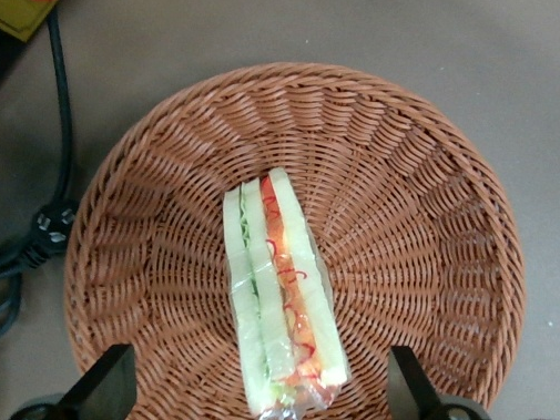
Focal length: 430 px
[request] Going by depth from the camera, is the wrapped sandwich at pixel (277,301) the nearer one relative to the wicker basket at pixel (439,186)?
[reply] Yes.
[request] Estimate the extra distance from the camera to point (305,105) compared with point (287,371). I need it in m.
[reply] About 0.085 m.
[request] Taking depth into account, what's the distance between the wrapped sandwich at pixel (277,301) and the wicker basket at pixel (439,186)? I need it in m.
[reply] About 0.141 m.
